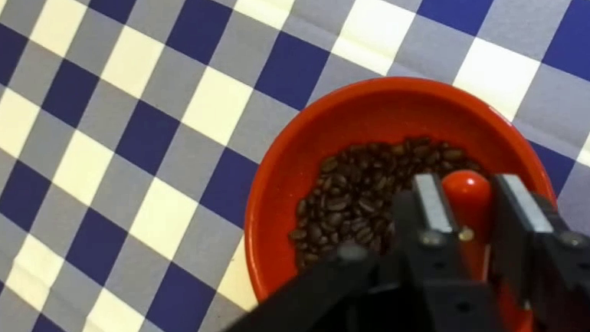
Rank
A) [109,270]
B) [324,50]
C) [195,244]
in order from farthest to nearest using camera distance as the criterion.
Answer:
[109,270], [195,244], [324,50]

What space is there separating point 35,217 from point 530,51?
371 mm

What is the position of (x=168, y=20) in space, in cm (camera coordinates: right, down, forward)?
(-9.0, -10.5, 41.6)

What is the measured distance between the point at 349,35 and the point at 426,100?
87 millimetres

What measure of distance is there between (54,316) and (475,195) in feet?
1.206

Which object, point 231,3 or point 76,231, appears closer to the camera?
point 231,3

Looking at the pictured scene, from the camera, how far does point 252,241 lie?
302 mm

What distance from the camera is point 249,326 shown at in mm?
102

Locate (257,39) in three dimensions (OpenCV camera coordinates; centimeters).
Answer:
(-2.5, -8.6, 38.5)

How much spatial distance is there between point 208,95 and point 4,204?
0.191m

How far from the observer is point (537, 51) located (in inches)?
12.11

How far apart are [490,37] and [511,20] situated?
0.050ft

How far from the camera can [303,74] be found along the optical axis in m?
0.368

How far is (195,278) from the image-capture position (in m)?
0.387

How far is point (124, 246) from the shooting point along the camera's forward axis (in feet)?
1.358

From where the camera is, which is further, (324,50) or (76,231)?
(76,231)

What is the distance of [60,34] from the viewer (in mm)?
456

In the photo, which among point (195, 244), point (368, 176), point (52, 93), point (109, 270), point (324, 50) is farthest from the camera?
point (52, 93)

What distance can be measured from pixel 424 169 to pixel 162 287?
0.199 meters

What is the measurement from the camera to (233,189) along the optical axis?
15.04 inches

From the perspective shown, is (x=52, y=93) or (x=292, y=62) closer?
(x=292, y=62)

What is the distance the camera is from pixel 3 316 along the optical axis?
45.2 cm

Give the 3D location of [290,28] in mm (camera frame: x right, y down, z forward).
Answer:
(-2, -91, 375)
